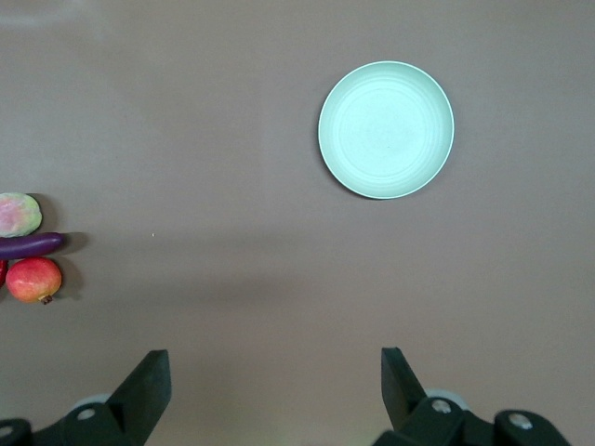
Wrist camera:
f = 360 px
range to the green plate at (x=386, y=128): 613mm
the surface at (x=156, y=336) distance from viewpoint: 680mm
distance the surface at (x=45, y=400) to the green plate at (x=386, y=128): 835mm
the surface at (x=352, y=430) distance to camera: 686mm
the surface at (x=494, y=111) observed depth: 604mm
shallower of the surface at (x=152, y=24) and the surface at (x=45, y=400): The surface at (x=152, y=24)
the surface at (x=145, y=71) depth from viewpoint: 621mm
